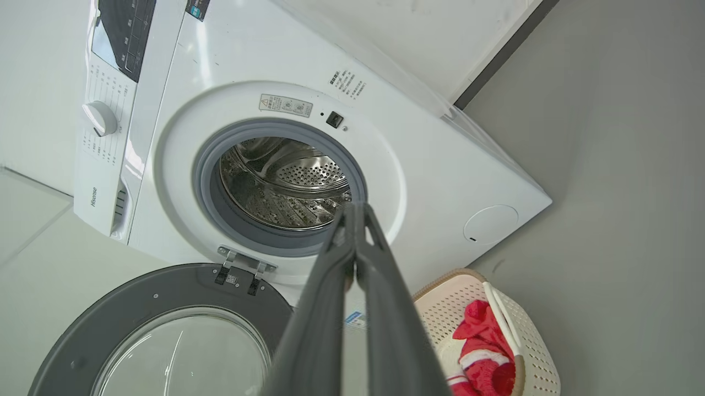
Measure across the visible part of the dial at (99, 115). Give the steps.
Physical size: about 5.4 cm
Opposite edges: (92, 102), (110, 133)
Apparent size = sqrt((110 - 92)^2 + (133 - 102)^2) = 36 px
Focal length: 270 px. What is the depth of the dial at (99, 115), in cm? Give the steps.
Distance = focal length * physical size / apparent size = 270 * 5.4 / 36 = 40.5 cm
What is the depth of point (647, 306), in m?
0.376
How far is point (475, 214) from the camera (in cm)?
55.6
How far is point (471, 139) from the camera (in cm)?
46.3
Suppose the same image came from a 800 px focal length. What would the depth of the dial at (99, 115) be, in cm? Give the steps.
Distance = focal length * physical size / apparent size = 800 * 5.4 / 36 = 120.0 cm
